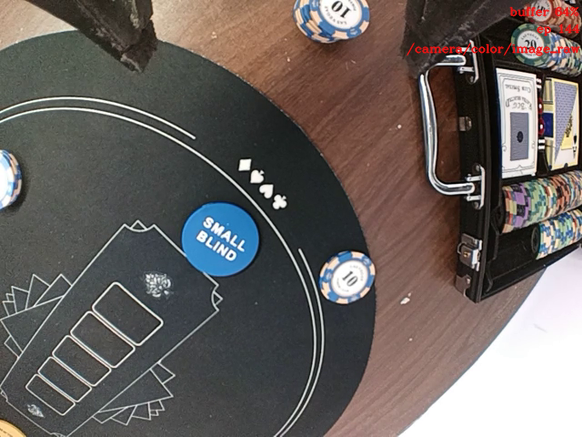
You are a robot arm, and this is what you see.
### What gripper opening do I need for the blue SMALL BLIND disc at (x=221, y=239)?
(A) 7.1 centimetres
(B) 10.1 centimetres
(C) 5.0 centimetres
C

